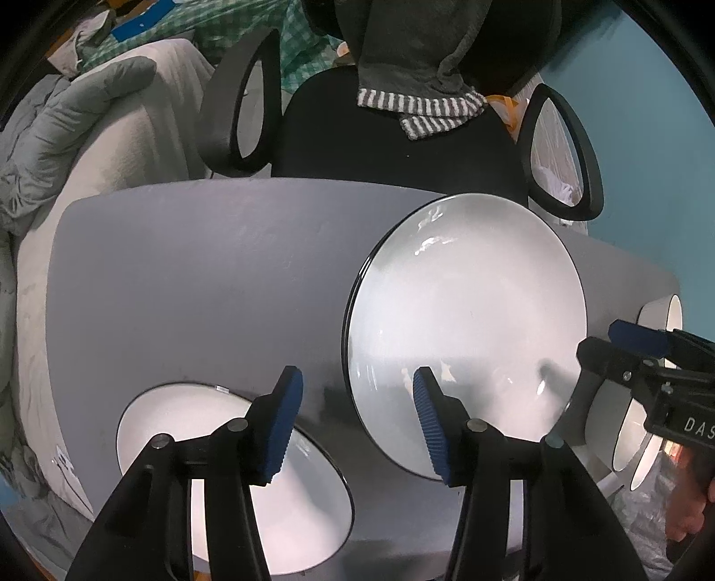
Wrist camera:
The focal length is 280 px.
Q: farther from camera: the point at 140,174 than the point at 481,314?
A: yes
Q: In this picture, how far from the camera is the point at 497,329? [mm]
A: about 158 millimeters
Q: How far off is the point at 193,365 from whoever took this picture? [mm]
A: about 153 millimeters
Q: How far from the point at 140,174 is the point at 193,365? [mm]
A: about 614 millimeters
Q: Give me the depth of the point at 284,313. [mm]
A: about 161 millimeters
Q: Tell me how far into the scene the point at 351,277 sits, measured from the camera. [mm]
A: about 167 millimeters
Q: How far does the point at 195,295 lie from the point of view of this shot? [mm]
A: about 154 millimeters
